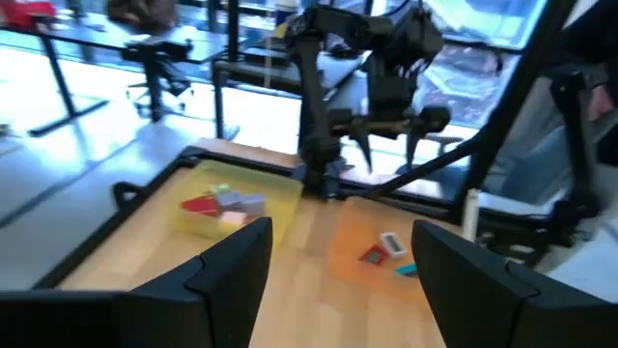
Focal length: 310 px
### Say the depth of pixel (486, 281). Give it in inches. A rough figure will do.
approximately 3 in

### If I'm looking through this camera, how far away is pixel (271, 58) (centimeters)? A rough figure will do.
approximately 122 cm

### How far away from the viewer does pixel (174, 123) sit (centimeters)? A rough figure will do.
approximately 286 cm

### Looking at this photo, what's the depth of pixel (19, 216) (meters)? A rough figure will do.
approximately 1.71 m

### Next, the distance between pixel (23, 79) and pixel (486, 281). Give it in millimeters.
approximately 4327 mm

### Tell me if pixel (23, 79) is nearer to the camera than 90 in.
no

